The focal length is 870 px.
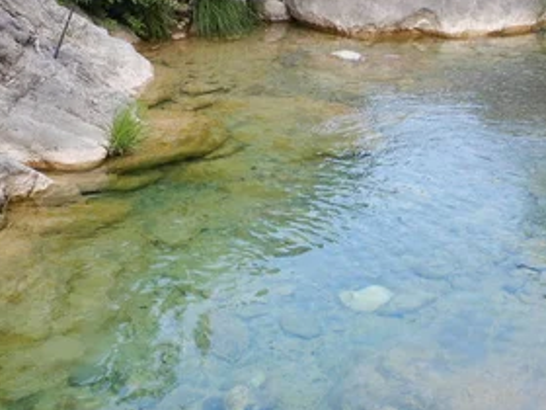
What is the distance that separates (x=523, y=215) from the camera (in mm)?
7778

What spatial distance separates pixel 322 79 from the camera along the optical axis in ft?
41.4

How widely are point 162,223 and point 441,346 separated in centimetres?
290

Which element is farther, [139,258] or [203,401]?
[139,258]

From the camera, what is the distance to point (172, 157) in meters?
9.17

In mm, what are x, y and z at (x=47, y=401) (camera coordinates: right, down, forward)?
(-1343, 1163, 5233)

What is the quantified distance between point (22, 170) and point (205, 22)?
8.25 metres

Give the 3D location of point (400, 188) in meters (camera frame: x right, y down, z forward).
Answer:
(1.22, -0.16, 8.44)

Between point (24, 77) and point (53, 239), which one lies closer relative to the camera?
point (53, 239)

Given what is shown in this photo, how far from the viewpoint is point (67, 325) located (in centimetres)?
605

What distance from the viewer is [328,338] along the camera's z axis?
19.5ft

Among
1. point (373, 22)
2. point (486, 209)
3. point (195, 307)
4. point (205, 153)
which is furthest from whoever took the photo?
point (373, 22)

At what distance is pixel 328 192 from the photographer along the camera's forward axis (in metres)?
8.39

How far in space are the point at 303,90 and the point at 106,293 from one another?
6.13 meters

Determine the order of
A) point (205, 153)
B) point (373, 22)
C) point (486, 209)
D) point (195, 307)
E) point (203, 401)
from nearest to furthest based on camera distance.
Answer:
point (203, 401)
point (195, 307)
point (486, 209)
point (205, 153)
point (373, 22)

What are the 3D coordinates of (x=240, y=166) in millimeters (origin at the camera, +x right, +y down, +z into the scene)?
(-335, -396, 9003)

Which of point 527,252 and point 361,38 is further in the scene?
point 361,38

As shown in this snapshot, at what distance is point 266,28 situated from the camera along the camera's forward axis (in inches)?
654

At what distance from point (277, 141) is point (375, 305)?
3.80 meters

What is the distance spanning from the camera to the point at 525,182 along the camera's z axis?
853cm

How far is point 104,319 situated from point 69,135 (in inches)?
132

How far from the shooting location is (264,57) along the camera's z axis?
14.0 m

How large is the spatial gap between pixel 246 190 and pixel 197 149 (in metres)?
1.24
